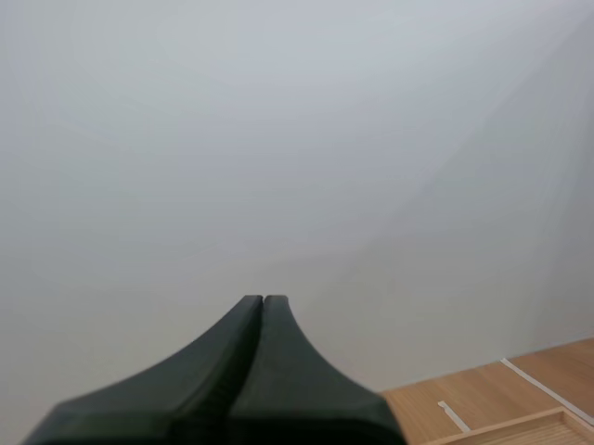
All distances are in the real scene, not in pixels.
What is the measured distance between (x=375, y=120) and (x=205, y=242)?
0.299m

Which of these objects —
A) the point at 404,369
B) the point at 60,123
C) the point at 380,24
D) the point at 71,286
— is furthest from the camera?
the point at 404,369

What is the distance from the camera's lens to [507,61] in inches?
22.01

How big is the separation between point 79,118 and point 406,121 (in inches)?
17.37

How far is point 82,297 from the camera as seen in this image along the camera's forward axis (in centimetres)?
47.9

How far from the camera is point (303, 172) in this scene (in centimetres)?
51.4

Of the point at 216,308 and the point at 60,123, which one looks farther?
the point at 216,308

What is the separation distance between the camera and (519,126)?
0.581 meters

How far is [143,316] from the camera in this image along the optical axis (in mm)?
501

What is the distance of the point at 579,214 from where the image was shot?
2.078ft

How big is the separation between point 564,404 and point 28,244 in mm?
774

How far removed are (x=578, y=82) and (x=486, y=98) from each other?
17.8cm

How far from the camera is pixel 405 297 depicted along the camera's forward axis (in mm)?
585

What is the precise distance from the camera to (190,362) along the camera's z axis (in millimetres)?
71

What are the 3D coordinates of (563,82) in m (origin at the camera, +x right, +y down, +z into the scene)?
(0.428, -0.228, 0.587)

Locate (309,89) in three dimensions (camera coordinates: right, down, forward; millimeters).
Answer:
(8, -182, 496)

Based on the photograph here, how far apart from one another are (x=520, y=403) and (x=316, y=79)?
564 mm

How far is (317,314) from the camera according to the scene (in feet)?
1.830

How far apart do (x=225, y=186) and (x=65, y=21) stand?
0.265 metres

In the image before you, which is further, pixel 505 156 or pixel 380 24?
pixel 505 156

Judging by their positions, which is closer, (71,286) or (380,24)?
(71,286)

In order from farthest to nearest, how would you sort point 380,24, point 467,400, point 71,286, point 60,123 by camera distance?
point 467,400 → point 380,24 → point 71,286 → point 60,123

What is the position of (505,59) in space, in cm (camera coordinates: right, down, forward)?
(31.5, -25.3, 55.8)
